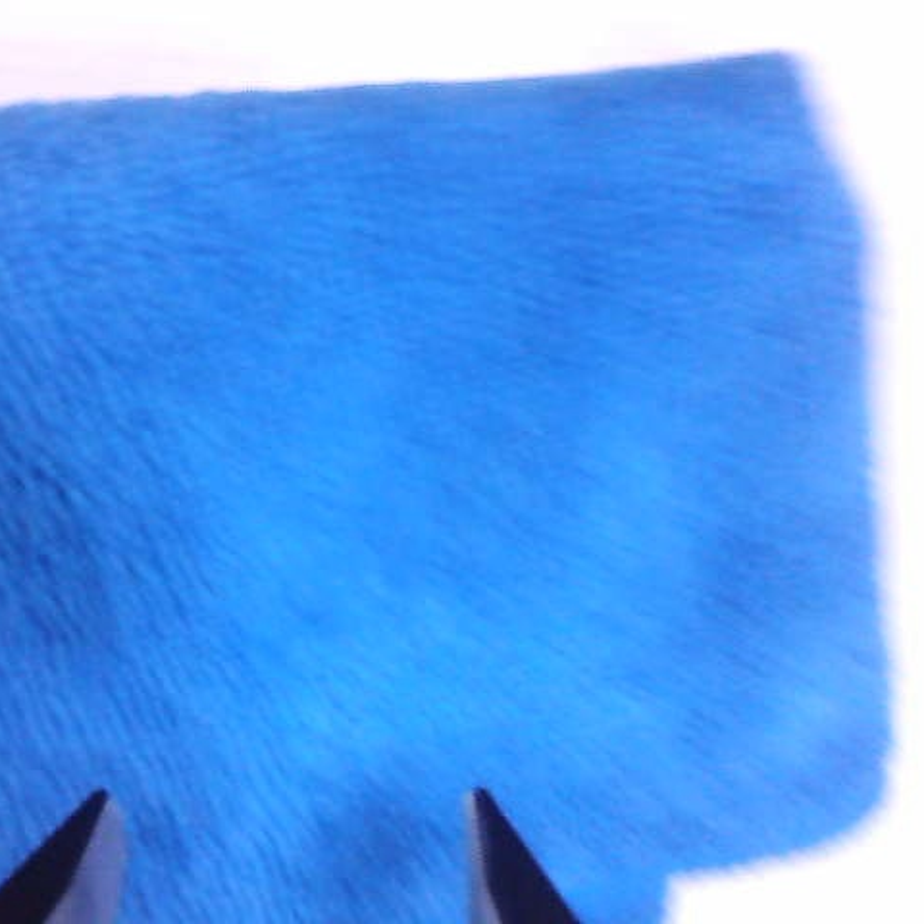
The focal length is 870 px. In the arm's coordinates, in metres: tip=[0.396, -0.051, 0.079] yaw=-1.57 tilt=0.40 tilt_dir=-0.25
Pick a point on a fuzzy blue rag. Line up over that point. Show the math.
Fuzzy blue rag: at (289, 470)
Spot straight below the gripper: (294, 690)
Offset right in the image ≈ -0.001 m
Offset up in the image ≈ 0.032 m
Image right, in the arm's axes = (cos(yaw), sin(yaw)) = (cos(-1.57), sin(-1.57)) = (0.001, -1.000)
Image up, in the arm's axes = (-sin(yaw), cos(yaw)) = (1.000, 0.001)
Move = offset right * image right + offset up * image up = -0.001 * (0.001, -1.000) + 0.032 * (1.000, 0.001) = (0.032, 0.001) m
New position = tip + move = (0.396, -0.051) + (0.032, 0.001) = (0.428, -0.050) m
Distance to move = sqrt(0.032^2 + 0.001^2) = 0.032 m
Lined up to begin with (within 0.02 m)? 0.032 >= 0.02, so no
